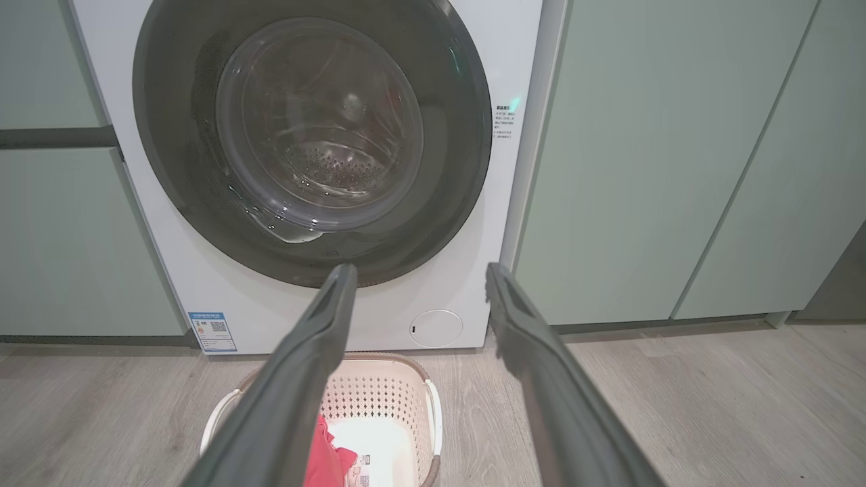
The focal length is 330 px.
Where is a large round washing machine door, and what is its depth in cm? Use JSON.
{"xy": [312, 136], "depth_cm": 51.1}
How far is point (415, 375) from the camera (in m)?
0.537
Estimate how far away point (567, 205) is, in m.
0.589
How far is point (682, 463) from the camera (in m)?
0.559
